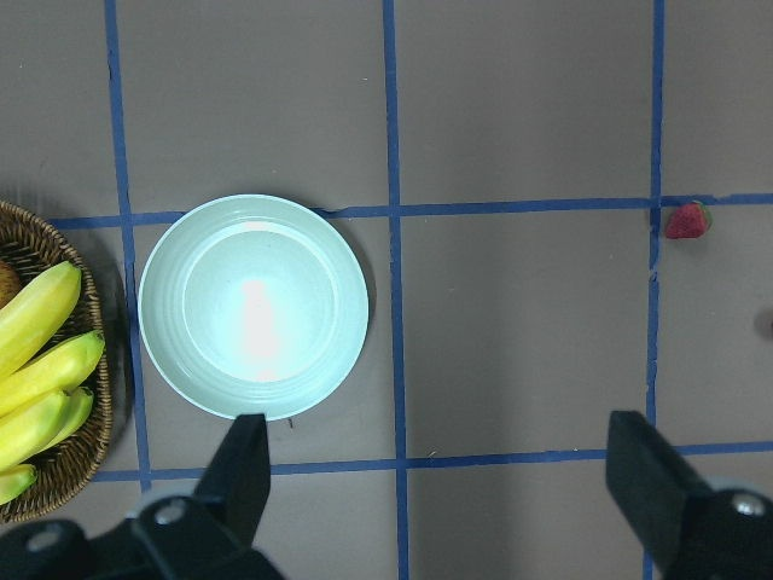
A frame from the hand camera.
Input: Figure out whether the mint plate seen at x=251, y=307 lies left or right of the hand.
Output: Left
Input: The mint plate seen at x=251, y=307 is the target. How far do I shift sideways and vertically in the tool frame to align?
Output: 0.149 meters to the left and 0.051 meters down
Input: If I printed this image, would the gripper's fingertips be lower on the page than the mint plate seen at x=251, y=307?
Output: Yes
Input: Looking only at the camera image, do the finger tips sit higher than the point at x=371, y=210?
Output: No
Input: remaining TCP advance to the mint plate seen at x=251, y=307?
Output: 0.342 meters
